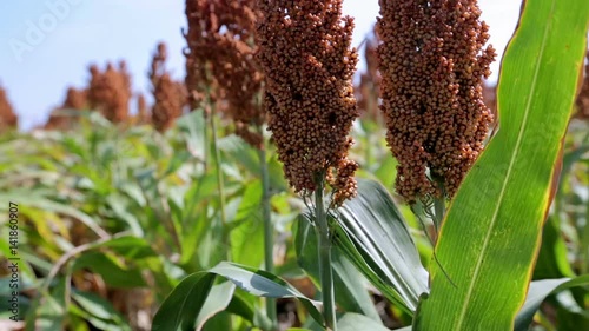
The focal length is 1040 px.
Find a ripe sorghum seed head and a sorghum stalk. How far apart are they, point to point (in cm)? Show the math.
Ripe sorghum seed head: at (165, 92), depth ~ 260.6 cm
Sorghum stalk: at (267, 227), depth ~ 174.1 cm
Difference across the image ~ 40.1 cm
Depth difference = 260.6 - 174.1 = 86.5 cm
Straight-line distance = sqrt(difference across the image**2 + depth difference**2) = sqrt(40.1**2 + 86.5**2) = 95.3 cm
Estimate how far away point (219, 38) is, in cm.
180.6
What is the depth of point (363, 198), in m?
1.493
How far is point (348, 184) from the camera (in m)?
1.372
